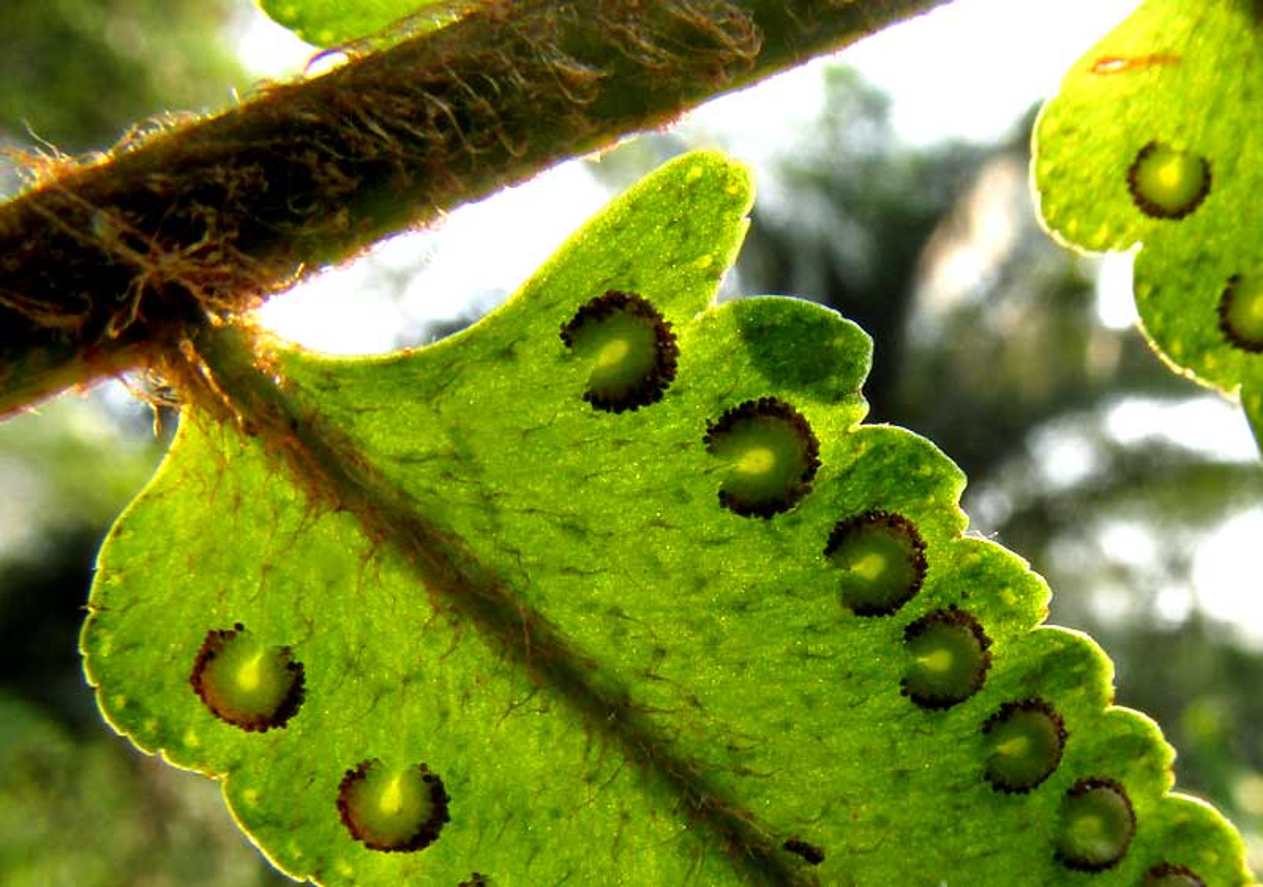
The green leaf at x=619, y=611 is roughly 0.9 cm across.
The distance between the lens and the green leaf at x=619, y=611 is 2.2 cm.
